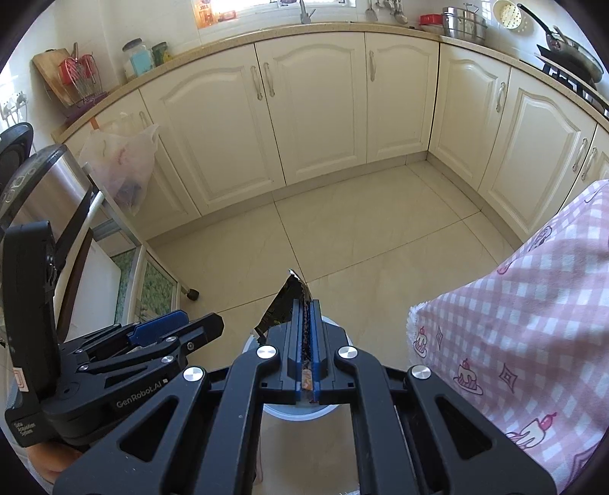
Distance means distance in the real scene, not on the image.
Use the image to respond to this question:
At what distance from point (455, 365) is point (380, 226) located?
0.803 meters

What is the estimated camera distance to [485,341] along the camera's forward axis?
0.166 metres

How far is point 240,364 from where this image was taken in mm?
71

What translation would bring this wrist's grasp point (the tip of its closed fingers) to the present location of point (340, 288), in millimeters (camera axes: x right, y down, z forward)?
(132, 110, 697)

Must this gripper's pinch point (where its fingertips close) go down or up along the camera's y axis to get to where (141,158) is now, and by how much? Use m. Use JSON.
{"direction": "up", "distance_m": 0.343}

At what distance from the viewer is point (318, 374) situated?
0.071 m

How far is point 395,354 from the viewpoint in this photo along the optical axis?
65.0cm

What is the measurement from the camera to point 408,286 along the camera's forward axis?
0.788 m

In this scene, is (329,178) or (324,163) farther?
(329,178)

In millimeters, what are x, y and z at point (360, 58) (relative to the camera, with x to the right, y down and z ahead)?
(224, -750, 687)

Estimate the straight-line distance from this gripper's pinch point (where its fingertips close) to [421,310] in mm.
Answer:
313

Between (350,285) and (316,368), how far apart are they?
2.552 feet

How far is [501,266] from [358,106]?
92.9 cm

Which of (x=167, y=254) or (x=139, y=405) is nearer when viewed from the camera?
(x=139, y=405)

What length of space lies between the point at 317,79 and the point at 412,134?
621mm

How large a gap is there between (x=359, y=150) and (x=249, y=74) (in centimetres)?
63.3

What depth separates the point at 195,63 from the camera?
54.0cm

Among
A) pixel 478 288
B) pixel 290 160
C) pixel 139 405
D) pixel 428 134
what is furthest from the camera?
pixel 428 134

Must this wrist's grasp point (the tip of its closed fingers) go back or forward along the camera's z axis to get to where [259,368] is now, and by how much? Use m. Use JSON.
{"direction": "back", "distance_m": 0.060}

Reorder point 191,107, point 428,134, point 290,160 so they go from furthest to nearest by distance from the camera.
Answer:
point 428,134 > point 290,160 > point 191,107

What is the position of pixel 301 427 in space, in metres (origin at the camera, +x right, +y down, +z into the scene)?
(-0.007, 0.534, 0.551)

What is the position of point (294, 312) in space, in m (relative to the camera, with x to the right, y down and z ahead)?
(-0.005, 0.030, 0.108)

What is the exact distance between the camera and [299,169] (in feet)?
3.412

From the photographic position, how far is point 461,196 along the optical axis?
102.1 centimetres

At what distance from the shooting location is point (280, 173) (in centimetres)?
102.4

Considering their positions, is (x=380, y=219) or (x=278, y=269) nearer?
(x=278, y=269)

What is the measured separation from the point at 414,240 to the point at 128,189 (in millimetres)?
1126
